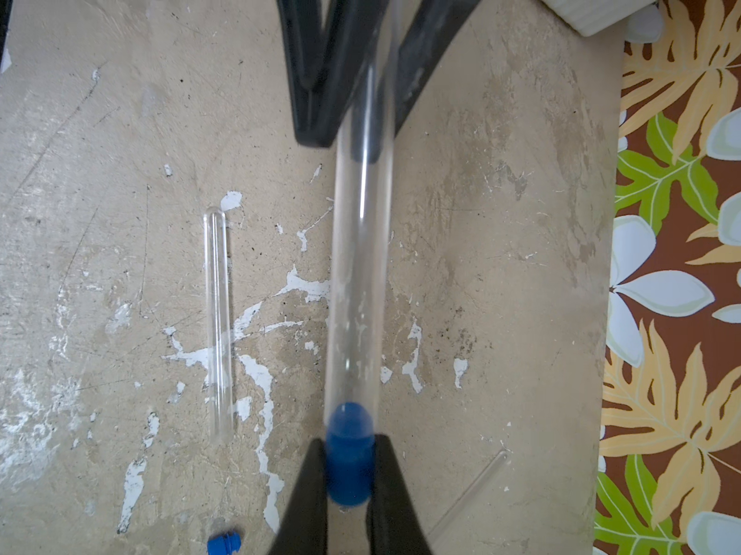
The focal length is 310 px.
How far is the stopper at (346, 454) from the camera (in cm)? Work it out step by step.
Actual size ≈ 1.3 cm
Edge pixels: (326, 454), (374, 454)
Size in pixels = 374 − 326 = 48 px
Distance from the camera = focal length × actual size / size in pixels = 310 × 1.3 / 48 = 8.4 cm
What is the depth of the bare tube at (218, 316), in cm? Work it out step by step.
Actual size ≈ 15.1 cm
Edge pixels: (214, 208), (223, 438)
Size in pixels = √((223 − 214)² + (438 − 208)²) = 230 px
Distance from the camera = focal length × actual size / size in pixels = 310 × 15.1 / 230 = 20.4 cm
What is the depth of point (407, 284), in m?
0.302
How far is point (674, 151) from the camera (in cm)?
48.0
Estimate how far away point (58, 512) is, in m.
0.182
